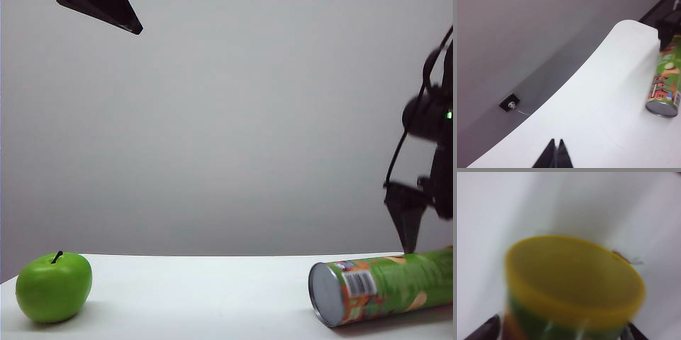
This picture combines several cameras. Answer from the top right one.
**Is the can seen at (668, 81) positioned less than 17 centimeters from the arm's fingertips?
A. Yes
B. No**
B

